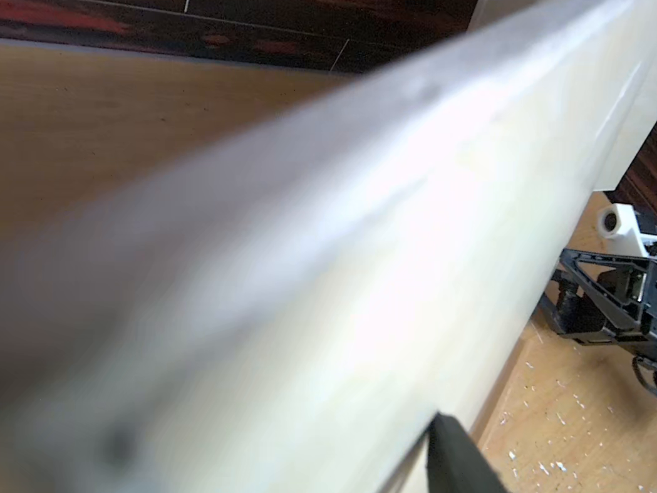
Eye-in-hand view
is the point at (420, 460) behind the point at (381, 25) depth-wise
=> No.
Report the depth value at the point at (627, 256). Report lengths in centimeters. Round it.
=> About 40 centimetres.
From the camera, how far is the point at (10, 240)? Report lengths in centimeters. Round it.
=> Approximately 31 centimetres.
What is the distance between the camera and the point at (622, 214)? Report lengths in centimeters. Round it.
=> Looks like 43 centimetres.
depth check: the point at (609, 311) beyond the point at (532, 416)?
=> No.
